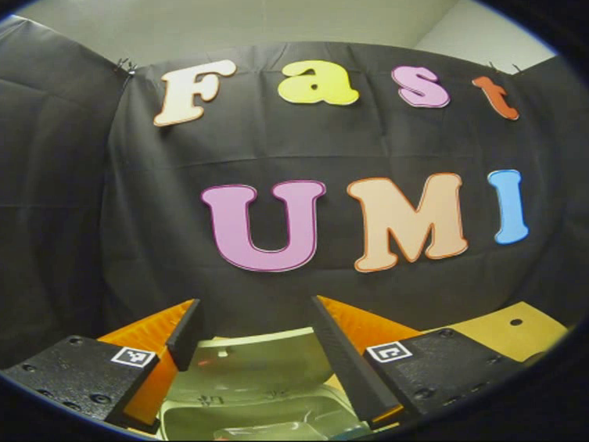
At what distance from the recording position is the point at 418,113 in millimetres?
621

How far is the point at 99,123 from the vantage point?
0.558 metres

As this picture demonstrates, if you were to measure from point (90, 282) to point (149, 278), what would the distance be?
0.690ft

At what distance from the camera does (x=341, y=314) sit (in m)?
0.126

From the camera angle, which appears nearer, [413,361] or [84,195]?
[413,361]

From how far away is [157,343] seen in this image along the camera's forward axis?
0.083 m

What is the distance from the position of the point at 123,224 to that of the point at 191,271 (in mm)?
278

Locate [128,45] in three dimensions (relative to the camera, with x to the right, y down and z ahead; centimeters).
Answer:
(-114.3, -145.9, 102.5)

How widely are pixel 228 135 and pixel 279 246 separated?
0.388m

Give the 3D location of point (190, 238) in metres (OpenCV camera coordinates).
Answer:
(-0.293, 0.062, 0.652)

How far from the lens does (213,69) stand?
67.3cm

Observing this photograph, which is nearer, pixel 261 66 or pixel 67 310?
pixel 67 310

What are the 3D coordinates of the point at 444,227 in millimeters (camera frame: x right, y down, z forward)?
(431, 28, 607)

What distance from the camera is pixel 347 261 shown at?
636 mm

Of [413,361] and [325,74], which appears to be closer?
[413,361]

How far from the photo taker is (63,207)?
45.5 cm

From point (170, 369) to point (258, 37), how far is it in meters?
1.801

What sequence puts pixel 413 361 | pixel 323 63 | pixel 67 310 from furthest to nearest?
pixel 323 63, pixel 67 310, pixel 413 361

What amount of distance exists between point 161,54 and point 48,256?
157.9cm

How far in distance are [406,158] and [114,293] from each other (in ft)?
3.414

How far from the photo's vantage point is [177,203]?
0.649 metres

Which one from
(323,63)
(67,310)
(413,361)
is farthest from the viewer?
(323,63)

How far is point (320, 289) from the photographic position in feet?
2.123
